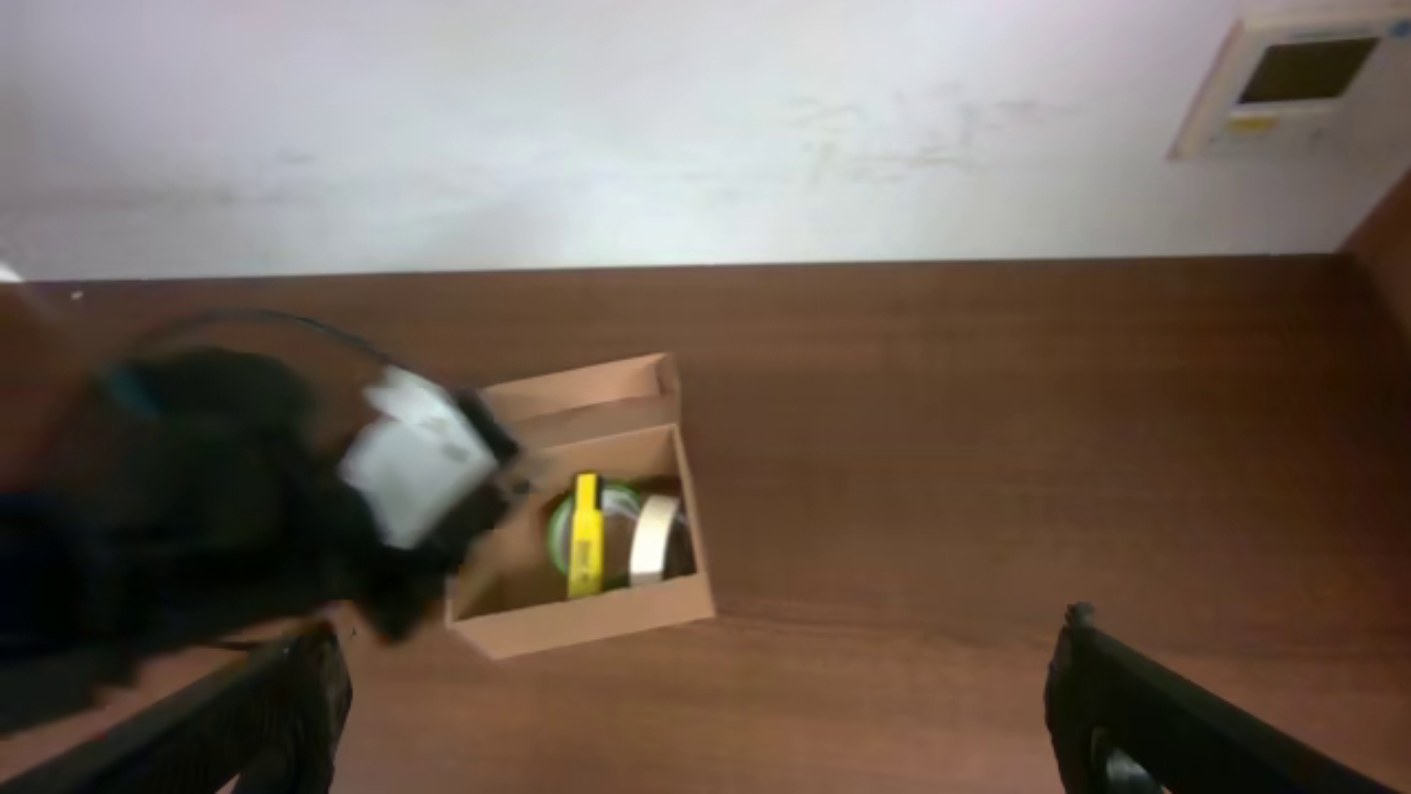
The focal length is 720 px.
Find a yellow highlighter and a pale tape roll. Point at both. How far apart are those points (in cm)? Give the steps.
Yellow highlighter: at (585, 561), depth ≈ 57.2 cm
Pale tape roll: at (664, 506), depth ≈ 57.0 cm
Offset across the image ≈ 7.8 cm
Depth offset = 57.2 - 57.0 = 0.2 cm
Total distance = sqrt(offset across the image^2 + depth offset^2) = sqrt(7.8^2 + 0.2^2) = 7.8 cm
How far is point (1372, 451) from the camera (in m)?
0.621
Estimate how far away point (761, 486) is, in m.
0.667
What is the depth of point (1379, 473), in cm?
61.0
